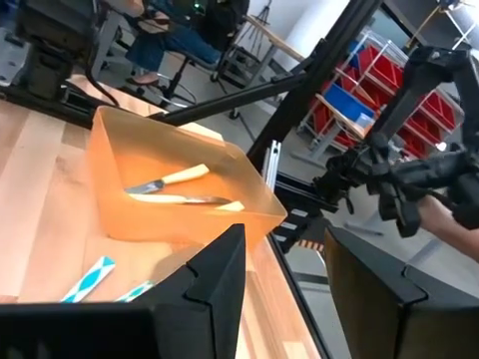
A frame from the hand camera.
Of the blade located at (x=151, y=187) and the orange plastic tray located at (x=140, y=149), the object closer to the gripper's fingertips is the blade.
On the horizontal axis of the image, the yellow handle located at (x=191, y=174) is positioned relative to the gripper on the left.
